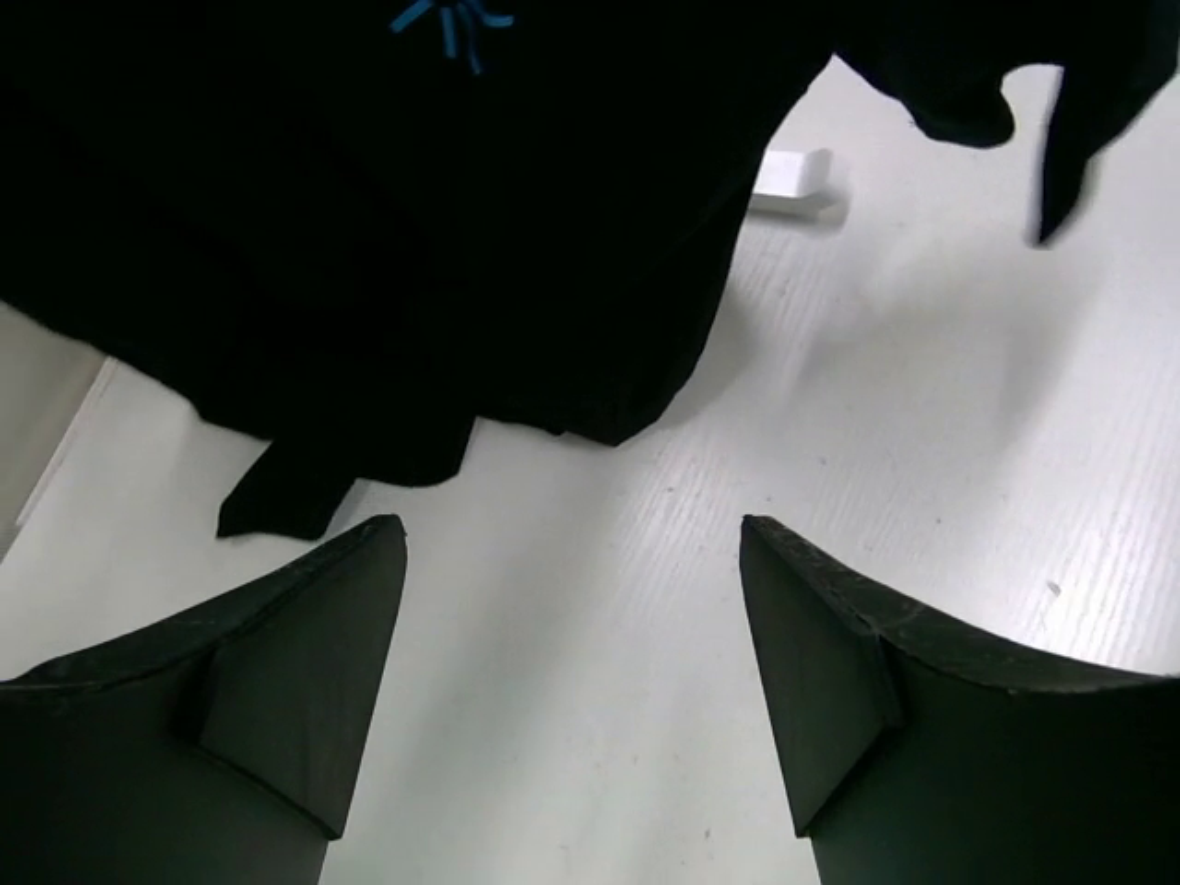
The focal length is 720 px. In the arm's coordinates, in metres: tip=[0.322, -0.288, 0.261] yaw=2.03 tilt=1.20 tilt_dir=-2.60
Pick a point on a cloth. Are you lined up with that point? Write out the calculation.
Cloth: pixel (375, 225)
Where the gripper would land if lowered straight down: (689, 617)
Offset right in the picture ≈ -0.121 m
Offset up in the picture ≈ 0.168 m
Picture right, in the arm's axes = (cos(yaw), sin(yaw)) = (cos(2.03), sin(2.03)) = (-0.443, 0.896)
Picture up, in the arm's axes = (-sin(yaw), cos(yaw)) = (-0.896, -0.443)
Move = offset right × picture right + offset up × picture up = -0.121 × (-0.443, 0.896) + 0.168 × (-0.896, -0.443) = (-0.097, -0.183) m
Goal = tip + move = (0.322, -0.288) + (-0.097, -0.183) = (0.225, -0.471) m
Distance to move = √((-0.097)² + (-0.183)²) = 0.207 m
Lined up (within 0.02 m)? 0.207 ≥ 0.02, so no
